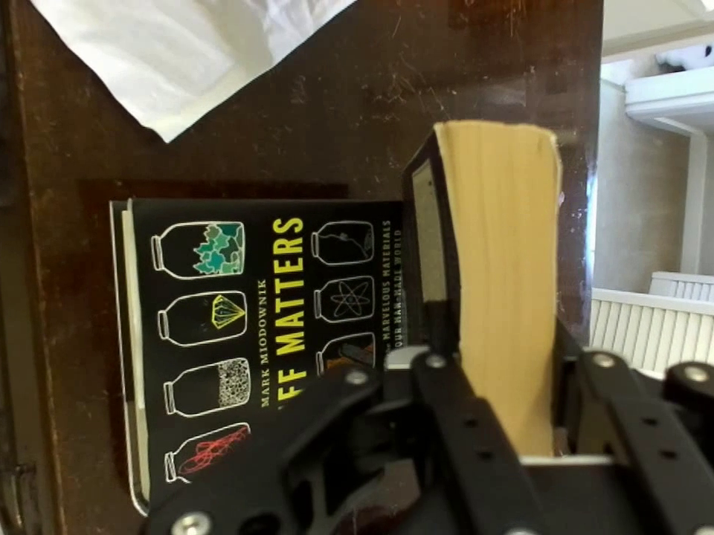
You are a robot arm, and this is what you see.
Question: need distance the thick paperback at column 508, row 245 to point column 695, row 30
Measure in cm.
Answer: Just about 134.7 centimetres.

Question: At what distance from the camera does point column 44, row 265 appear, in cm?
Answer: It's roughly 24.4 centimetres from the lens.

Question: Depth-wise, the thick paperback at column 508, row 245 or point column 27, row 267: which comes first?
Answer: The thick paperback at column 508, row 245, it seems.

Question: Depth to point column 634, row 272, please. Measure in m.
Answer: About 2.643 metres.

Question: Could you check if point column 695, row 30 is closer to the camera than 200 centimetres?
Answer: yes

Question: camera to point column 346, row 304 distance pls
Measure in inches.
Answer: 12.4 inches.

